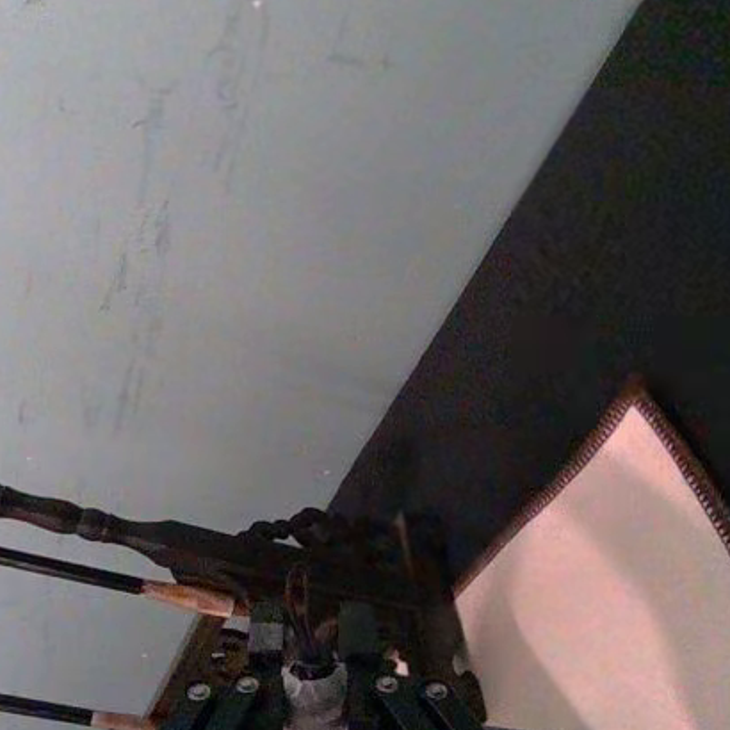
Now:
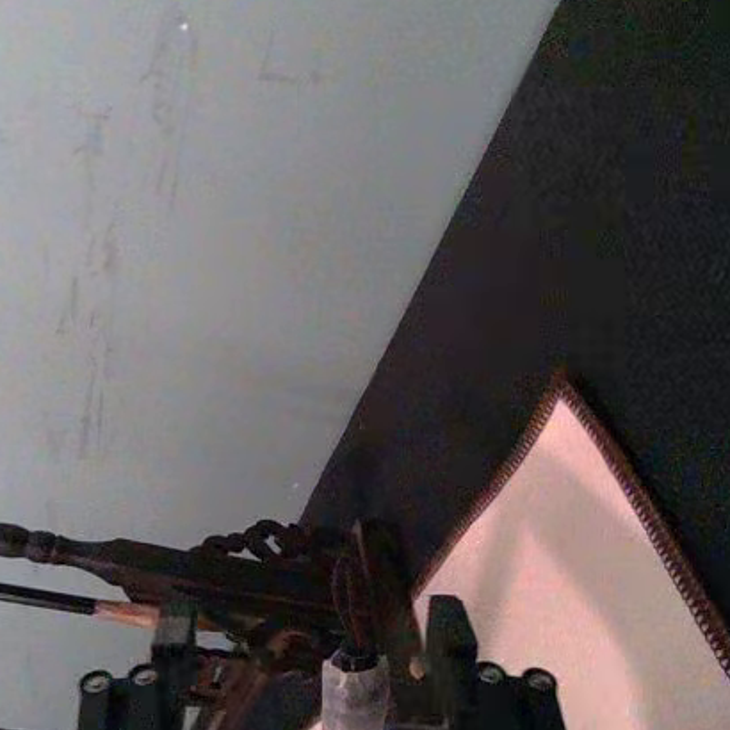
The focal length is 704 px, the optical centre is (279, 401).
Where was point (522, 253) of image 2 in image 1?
[590, 253]
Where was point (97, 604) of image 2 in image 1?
[144, 584]
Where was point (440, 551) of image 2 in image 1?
[488, 548]
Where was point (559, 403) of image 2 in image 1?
[632, 410]
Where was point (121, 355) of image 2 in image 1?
[165, 333]
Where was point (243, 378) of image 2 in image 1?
[284, 363]
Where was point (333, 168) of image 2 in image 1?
[395, 155]
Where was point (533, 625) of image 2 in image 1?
[590, 630]
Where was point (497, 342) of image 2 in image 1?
[558, 342]
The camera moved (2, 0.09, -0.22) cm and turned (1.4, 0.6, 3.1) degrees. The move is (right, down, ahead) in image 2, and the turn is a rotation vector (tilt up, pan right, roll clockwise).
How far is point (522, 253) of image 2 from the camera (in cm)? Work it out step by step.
Same point in image 1: (590, 253)
Lens distortion: small
Corrected for the turn = (590, 253) rotated by (-1.4, -0.6, -3.1) degrees = (572, 255)
Shift in x = 572 − 522 = 50 px
Pixels from centre = 572 − 279 = 293 px
Depth = (focal length × move right − pixels from centre × move ahead) ÷ shift = (704 × 2 − 293 × (-0.22)) ÷ 50 = (1408 − (-64.46)) ÷ 50 = 1472.46 ÷ 50 = 29.4 cm
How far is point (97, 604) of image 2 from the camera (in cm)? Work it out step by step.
Same point in image 1: (144, 584)
Lens distortion: small
Corrected for the turn = (144, 584) rotated by (-1.4, -0.6, -3.1) degrees = (146, 610)
Shift in x = 146 − 97 = 49 px
Pixels from centre = 146 − 279 = -133 px
Depth = (focal length × move right − pixels from centre × move ahead) ÷ shift = (704 × 2 − (-133) × (-0.22)) ÷ 49 = (1408 − 29.26) ÷ 49 = 1378.74 ÷ 49 = 28.1 cm
